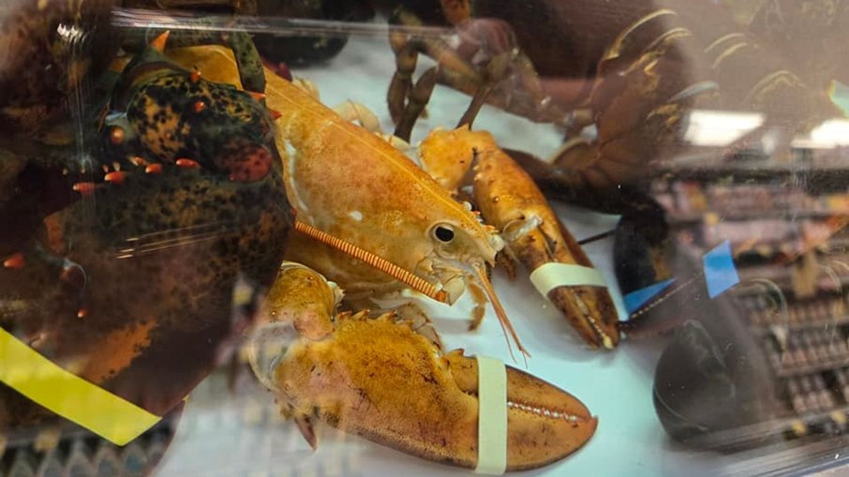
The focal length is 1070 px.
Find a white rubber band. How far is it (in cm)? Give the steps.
Pixel: (492, 416)
Edge pixels: (491, 358), (492, 474)
Span in the image = √((492 − 491)² + (474 − 358)²) = 116 px
Physical span ≈ 4.7 cm
Depth = focal length × physical span / span in the image = 1070 × 4.7 / 116 = 43.4 cm
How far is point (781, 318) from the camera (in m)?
0.471
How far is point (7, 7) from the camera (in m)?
0.325
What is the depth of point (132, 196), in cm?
34.6
